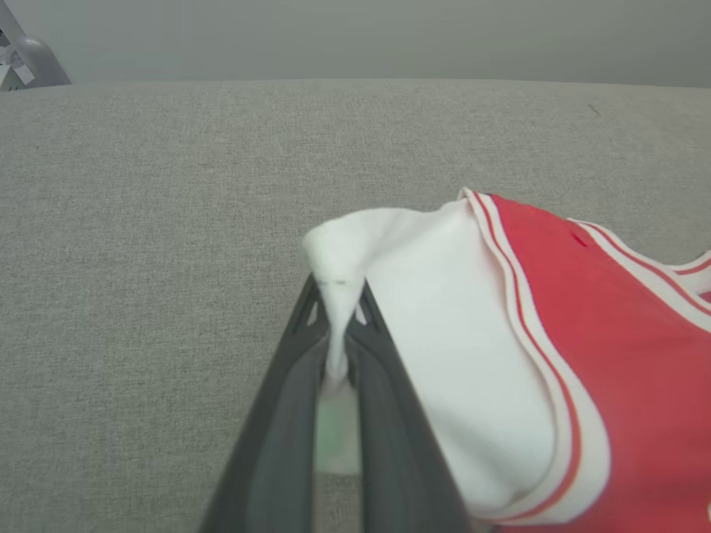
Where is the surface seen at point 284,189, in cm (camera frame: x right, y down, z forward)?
(-4.6, -5.0, 23.2)

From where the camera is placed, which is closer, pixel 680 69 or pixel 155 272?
pixel 155 272

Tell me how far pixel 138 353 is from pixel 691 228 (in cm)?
37.1

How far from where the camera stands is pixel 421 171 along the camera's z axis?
25.6 centimetres

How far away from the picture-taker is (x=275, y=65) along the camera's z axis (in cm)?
50.3

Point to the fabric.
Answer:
(338, 273)

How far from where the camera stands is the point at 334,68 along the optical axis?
1.693 ft

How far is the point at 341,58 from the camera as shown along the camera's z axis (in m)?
0.505

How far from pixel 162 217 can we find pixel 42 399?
114 millimetres

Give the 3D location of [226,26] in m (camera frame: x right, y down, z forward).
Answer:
(-0.169, -0.317, 0.447)

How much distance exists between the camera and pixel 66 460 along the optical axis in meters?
0.154

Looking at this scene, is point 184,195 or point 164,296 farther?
point 184,195

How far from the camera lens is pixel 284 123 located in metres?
0.264

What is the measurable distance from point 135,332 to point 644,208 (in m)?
0.345

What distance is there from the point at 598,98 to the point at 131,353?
433mm

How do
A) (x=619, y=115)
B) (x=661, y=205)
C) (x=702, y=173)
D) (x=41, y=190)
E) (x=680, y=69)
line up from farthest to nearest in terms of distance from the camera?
1. (x=680, y=69)
2. (x=619, y=115)
3. (x=702, y=173)
4. (x=661, y=205)
5. (x=41, y=190)

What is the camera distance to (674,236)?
264 millimetres

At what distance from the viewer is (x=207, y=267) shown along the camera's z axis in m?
0.202
